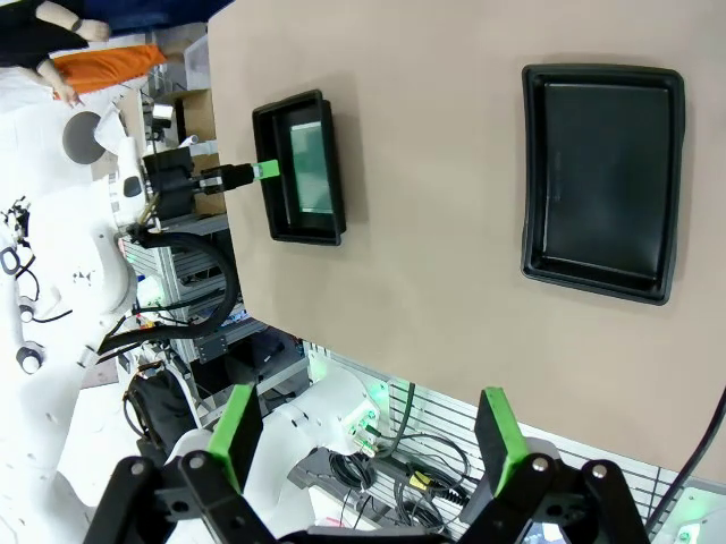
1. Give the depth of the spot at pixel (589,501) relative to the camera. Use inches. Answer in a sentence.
Along the camera's viewing axis, the spot at pixel (589,501) is 3.5 inches out.
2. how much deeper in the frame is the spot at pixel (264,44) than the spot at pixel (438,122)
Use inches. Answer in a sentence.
Taking the spot at pixel (438,122) as the reference, the spot at pixel (264,44) is farther away by 5.2 inches.
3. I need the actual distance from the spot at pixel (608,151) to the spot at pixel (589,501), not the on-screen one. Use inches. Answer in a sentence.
Measured in 3D, the distance from the spot at pixel (608,151) to the spot at pixel (589,501) is 11.9 inches.
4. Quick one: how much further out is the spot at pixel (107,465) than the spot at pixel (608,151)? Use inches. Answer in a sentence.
Relative to the camera, the spot at pixel (107,465) is deeper than the spot at pixel (608,151) by 79.5 inches.
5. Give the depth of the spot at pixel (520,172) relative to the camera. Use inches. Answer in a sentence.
The spot at pixel (520,172) has a depth from the camera of 13.9 inches.
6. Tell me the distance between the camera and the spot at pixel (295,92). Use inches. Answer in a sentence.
Looking through the camera, the spot at pixel (295,92) is about 20.3 inches away.
